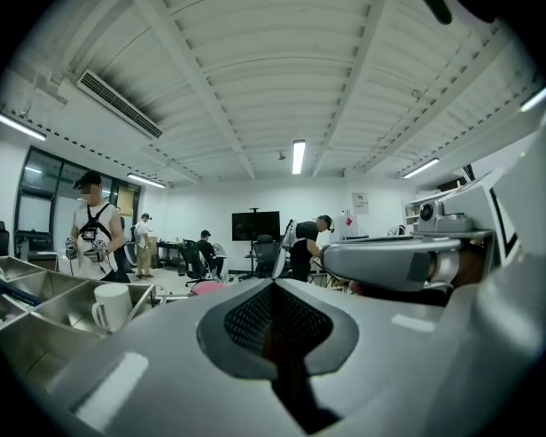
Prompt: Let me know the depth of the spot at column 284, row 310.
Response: The camera sees the spot at column 284, row 310 at a depth of 9.2 cm.

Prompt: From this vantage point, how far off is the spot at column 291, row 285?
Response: From the lens, the spot at column 291, row 285 is about 9.5 cm away.

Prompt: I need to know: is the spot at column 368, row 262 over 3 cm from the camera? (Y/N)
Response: Y

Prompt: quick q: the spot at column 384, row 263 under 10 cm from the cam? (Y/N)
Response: Y

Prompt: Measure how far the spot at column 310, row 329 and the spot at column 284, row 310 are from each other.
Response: Straight-line distance, the spot at column 310, row 329 to the spot at column 284, row 310: 2.9 cm.

